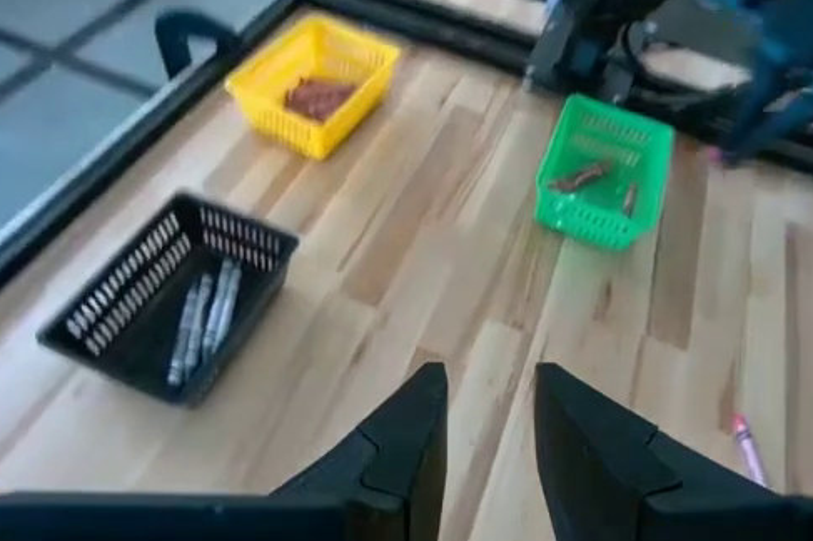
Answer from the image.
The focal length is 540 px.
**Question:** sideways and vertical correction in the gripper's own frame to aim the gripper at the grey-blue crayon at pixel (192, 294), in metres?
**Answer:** Move 0.216 metres left and 0.092 metres down.

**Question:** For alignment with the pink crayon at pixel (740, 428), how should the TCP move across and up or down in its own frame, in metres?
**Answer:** You'd move 0.230 metres right and 0.195 metres down.

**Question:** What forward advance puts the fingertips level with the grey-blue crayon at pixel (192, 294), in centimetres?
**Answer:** Looks like 31.4 centimetres.

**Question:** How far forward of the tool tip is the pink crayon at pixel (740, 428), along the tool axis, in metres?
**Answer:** Roughly 0.281 metres.

